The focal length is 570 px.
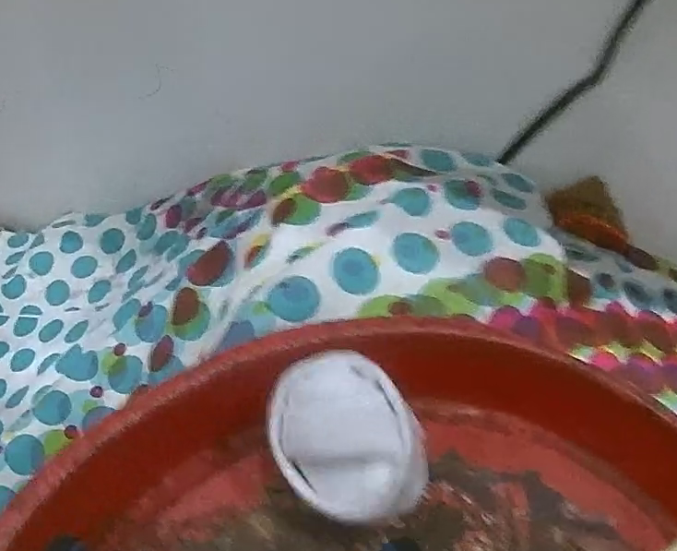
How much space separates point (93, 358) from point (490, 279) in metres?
0.254

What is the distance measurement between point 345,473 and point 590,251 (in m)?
0.263

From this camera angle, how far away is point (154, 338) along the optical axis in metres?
0.329

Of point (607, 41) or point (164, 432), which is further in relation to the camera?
point (607, 41)

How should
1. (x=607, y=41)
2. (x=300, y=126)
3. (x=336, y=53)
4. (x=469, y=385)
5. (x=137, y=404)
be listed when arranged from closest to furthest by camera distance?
(x=137, y=404), (x=469, y=385), (x=607, y=41), (x=336, y=53), (x=300, y=126)

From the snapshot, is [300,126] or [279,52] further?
[300,126]

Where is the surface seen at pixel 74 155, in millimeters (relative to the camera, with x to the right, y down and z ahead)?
(-228, -116, 463)

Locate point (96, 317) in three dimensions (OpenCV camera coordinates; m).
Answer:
(-0.185, 0.028, 0.408)

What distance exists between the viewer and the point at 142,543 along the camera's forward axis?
175 mm

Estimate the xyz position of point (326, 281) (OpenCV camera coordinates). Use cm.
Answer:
(-0.6, 0.3, 26.7)

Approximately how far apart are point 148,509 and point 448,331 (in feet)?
0.442

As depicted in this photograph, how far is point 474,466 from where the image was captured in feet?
0.729

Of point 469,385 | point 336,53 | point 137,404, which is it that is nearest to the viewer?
point 137,404

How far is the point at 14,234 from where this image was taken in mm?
512

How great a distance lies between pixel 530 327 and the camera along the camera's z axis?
0.282 m

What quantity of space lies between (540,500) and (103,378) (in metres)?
0.263

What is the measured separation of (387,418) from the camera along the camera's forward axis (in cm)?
17.6

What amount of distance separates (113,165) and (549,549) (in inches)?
17.13

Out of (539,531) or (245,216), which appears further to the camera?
(245,216)

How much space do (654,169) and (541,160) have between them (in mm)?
82

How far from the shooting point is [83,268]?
0.453m

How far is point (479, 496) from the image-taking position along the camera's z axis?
21.2 cm

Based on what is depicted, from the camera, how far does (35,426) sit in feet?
0.962
